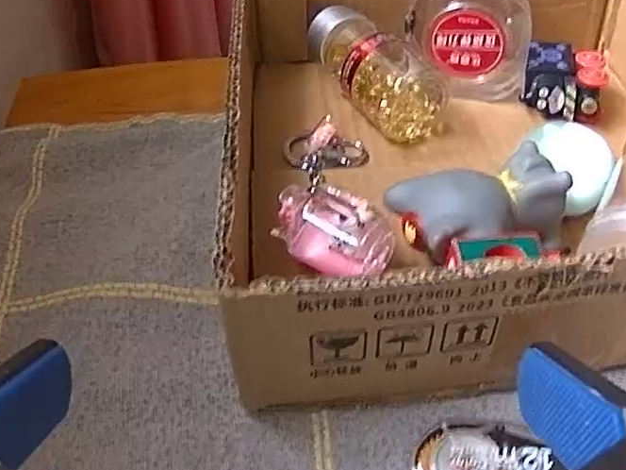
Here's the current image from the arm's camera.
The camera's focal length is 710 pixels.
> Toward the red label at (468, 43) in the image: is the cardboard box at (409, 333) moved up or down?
Up
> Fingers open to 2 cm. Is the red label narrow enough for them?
No
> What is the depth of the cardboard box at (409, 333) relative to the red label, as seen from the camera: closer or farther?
Closer
